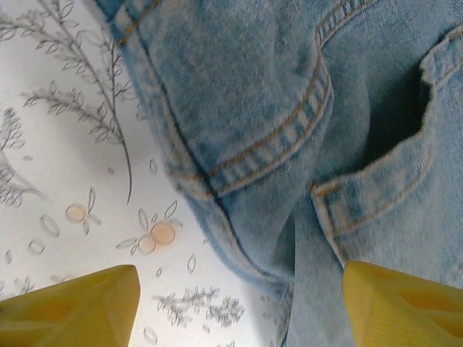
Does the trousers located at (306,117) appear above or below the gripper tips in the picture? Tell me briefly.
The trousers located at (306,117) appears above the gripper tips in the picture.
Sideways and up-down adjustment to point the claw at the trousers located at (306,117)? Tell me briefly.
Just 3.0 centimeters to the right and 4.0 centimeters up.
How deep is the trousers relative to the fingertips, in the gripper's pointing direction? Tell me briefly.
5.3 centimeters from the fingertips.
